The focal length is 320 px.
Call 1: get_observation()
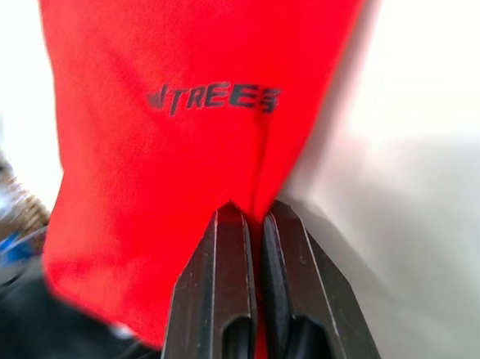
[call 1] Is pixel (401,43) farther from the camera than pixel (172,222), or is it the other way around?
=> Pixel (172,222)
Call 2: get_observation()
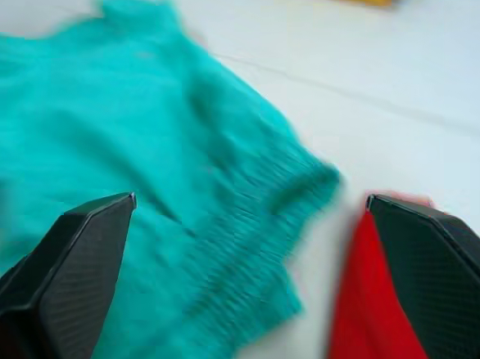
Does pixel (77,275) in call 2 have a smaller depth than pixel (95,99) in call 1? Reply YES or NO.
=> YES
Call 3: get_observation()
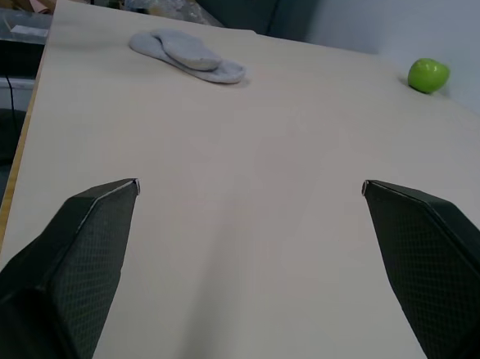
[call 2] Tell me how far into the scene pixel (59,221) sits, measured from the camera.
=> Around 7.3 cm
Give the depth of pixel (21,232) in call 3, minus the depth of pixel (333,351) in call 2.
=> 4.1 cm
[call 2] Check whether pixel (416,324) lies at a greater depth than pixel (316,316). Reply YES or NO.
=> NO
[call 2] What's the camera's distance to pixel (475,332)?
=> Around 6.0 cm
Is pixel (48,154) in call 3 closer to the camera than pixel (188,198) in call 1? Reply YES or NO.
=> NO
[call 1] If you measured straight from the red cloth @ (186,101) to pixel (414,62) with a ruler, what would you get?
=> Around 6.0 cm
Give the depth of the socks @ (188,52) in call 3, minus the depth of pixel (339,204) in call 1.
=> 36.6 cm
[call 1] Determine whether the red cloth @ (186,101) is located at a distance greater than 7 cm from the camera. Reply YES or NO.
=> YES
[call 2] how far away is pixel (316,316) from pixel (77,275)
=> Around 12.0 cm
